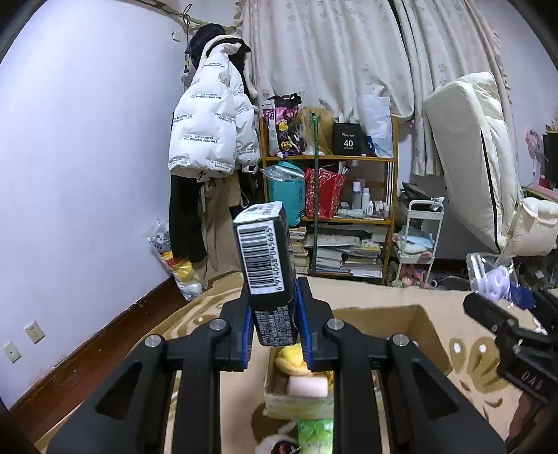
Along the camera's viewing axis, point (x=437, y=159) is 0.90 m out.
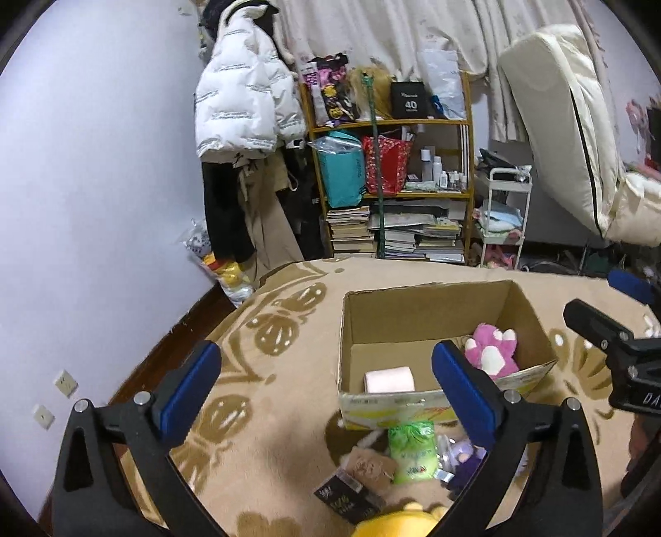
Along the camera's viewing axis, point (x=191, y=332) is 1.14 m out.
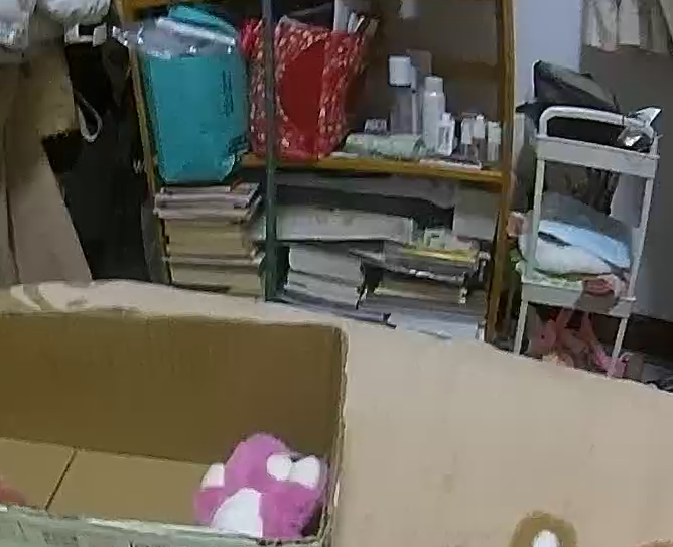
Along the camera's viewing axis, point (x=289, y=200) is 1.21 m out.
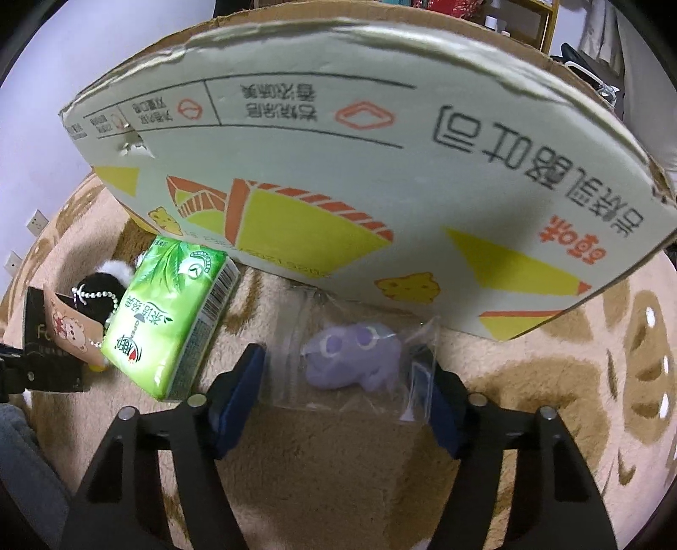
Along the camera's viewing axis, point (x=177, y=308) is 0.10 m out.
